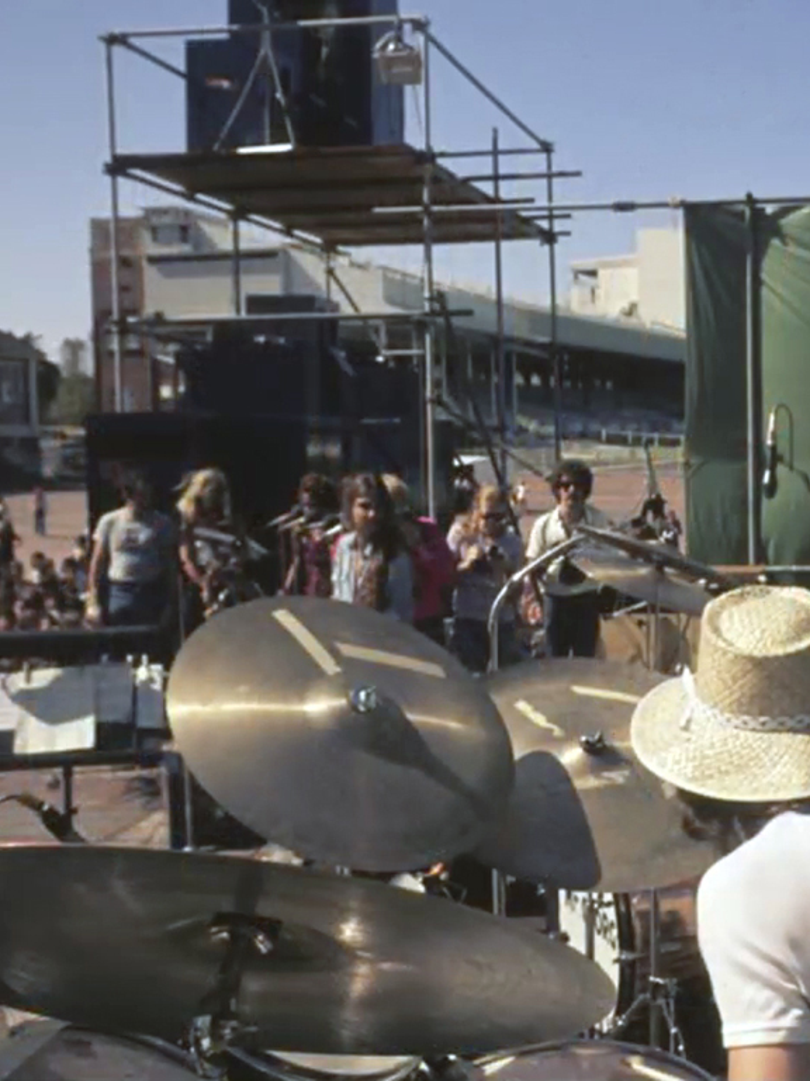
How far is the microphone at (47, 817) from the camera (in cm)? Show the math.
Edges: (25, 792), (77, 843)
True size across the line of sight: about 16.2 cm
Size in the image = sqrt((77 - 25)^2 + (843 - 792)^2) = 73 px
Focal length: about 1690 px
Depth = focal length * true size / size in the image = 1690 * 16.2 / 73 = 375.0 cm
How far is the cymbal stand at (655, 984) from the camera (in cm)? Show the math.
Edges: (657, 892), (615, 1037)
True size across the line of sight: about 34.2 cm
Size in the image = sqrt((657 - 615)^2 + (1037 - 892)^2) = 151 px
Depth = focal length * true size / size in the image = 1690 * 34.2 / 151 = 382.8 cm
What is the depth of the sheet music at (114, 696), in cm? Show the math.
Edges: (114, 662), (114, 723)
True size across the line of sight: about 21.2 cm
Size in the image = 723 - 662 = 61 px
Depth = focal length * true size / size in the image = 1690 * 21.2 / 61 = 587.3 cm
